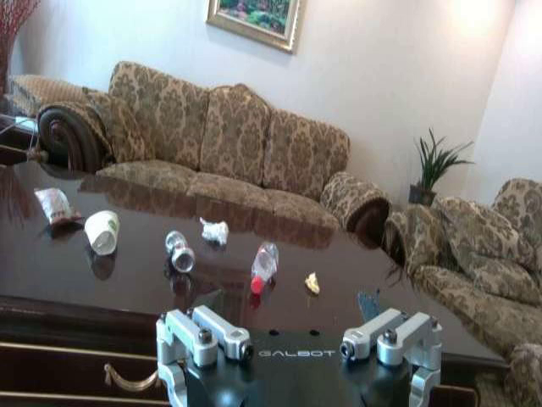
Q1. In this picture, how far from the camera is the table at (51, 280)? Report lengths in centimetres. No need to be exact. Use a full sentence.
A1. From where the picture was taken, the table at (51, 280) is about 60 centimetres away.

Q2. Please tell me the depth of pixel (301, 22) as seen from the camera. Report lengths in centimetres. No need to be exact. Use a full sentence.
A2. Pixel (301, 22) has a depth from the camera of 260 centimetres.

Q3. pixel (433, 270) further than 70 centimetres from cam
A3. yes

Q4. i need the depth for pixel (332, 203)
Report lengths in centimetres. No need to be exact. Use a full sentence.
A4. Seen from the camera, pixel (332, 203) lies at a depth of 225 centimetres.

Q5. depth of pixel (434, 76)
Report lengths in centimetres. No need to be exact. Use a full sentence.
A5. Measured from the camera, pixel (434, 76) is 291 centimetres away.

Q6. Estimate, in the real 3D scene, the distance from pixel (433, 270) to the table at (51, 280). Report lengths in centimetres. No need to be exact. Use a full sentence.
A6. A straight line from pixel (433, 270) to the table at (51, 280) would be 173 centimetres long.

